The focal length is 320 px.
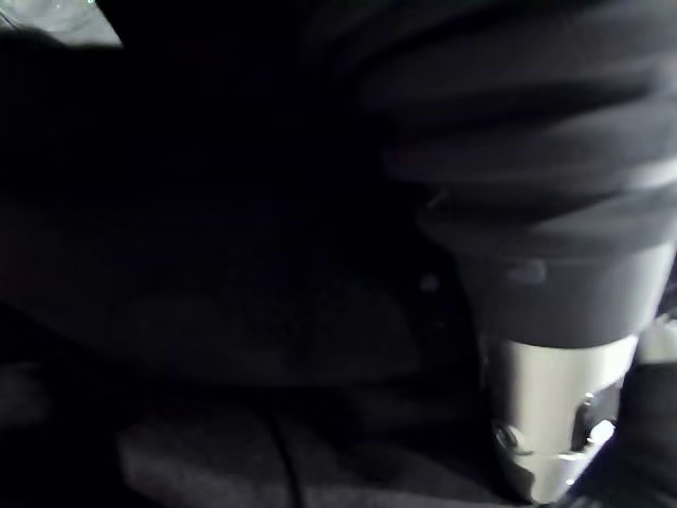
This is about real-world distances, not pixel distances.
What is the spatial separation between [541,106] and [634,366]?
7.6 centimetres

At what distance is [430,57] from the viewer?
0.224ft

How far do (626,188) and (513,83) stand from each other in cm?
3.5

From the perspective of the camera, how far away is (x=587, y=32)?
0.078 meters

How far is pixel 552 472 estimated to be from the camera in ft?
0.250

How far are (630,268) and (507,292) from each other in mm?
27

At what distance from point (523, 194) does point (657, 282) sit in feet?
0.119

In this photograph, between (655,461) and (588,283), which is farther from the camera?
(655,461)

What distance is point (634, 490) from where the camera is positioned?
0.348 feet

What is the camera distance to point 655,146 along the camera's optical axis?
65 mm

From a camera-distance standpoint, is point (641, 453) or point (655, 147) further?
point (641, 453)

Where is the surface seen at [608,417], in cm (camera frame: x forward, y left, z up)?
(7.0, -5.7, -3.3)

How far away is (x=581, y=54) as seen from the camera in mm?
62

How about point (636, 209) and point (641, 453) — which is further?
point (641, 453)

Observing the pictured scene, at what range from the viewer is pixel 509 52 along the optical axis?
0.202 feet

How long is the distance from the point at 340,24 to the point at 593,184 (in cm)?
6.5

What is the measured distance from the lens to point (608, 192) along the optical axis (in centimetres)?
7.0

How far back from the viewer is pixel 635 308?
73 millimetres

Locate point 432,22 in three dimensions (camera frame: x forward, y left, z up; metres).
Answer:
(0.064, -0.017, 0.048)

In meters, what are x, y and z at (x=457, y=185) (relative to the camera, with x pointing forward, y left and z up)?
(0.080, -0.027, 0.019)

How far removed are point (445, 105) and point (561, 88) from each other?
2.2cm
